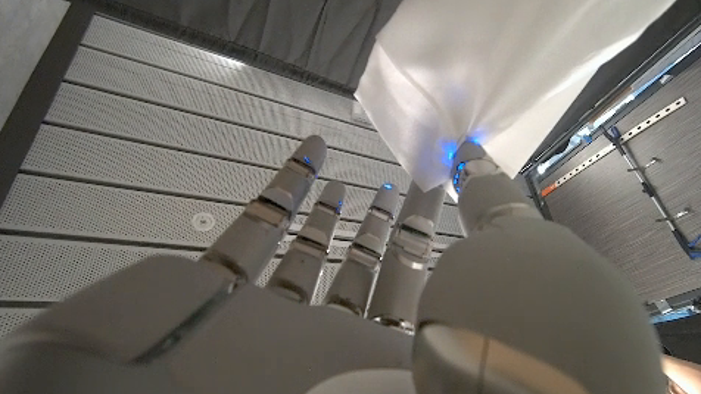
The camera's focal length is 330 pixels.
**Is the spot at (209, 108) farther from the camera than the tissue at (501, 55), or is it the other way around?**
the spot at (209, 108)

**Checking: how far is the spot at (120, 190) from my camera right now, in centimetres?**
124.8 centimetres

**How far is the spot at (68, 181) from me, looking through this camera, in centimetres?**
120.7 centimetres

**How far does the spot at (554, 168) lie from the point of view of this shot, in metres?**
2.461 metres

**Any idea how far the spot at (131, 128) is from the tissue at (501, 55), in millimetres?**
1566 millimetres

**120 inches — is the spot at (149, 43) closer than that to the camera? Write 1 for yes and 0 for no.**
1

